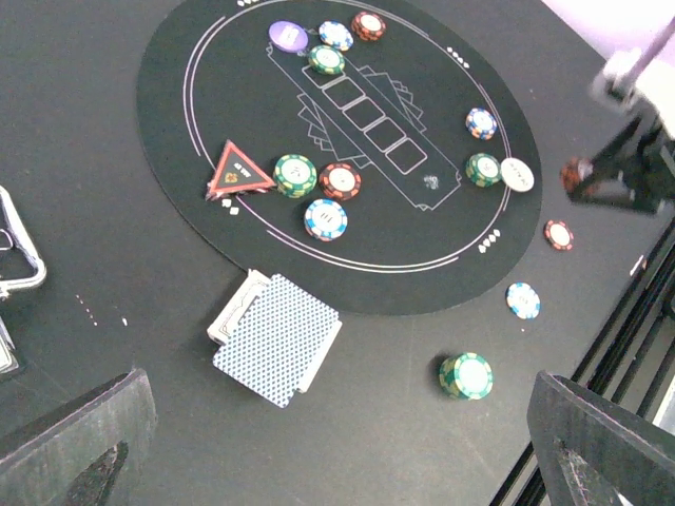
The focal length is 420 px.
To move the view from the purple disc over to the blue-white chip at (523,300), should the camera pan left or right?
Right
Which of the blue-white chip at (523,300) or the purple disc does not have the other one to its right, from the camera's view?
The blue-white chip
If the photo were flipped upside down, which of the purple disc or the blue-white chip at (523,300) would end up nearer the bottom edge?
The purple disc
